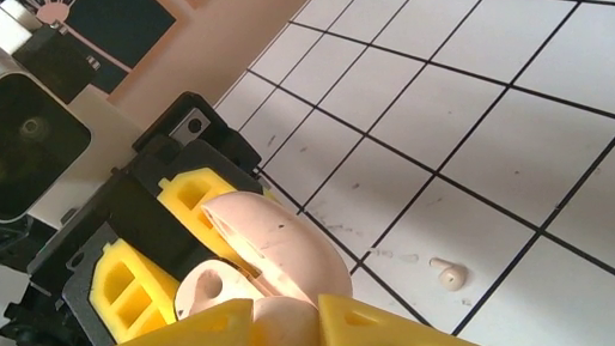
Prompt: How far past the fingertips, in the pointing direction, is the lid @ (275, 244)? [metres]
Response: I'd say 0.026 m.

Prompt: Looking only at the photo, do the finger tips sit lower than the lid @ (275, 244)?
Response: Yes.

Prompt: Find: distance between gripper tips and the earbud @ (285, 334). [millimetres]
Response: About 3 mm.

